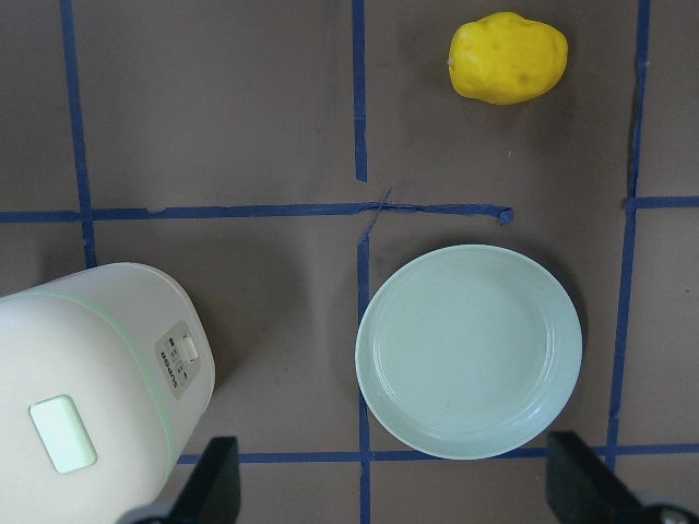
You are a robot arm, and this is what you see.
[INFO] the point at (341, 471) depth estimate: 493 millimetres
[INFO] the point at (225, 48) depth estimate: 423 millimetres
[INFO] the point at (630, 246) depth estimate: 453 millimetres
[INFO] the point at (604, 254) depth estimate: 454 millimetres
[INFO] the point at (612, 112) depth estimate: 432 millimetres
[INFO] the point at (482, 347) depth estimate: 462 millimetres
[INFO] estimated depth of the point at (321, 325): 467 millimetres
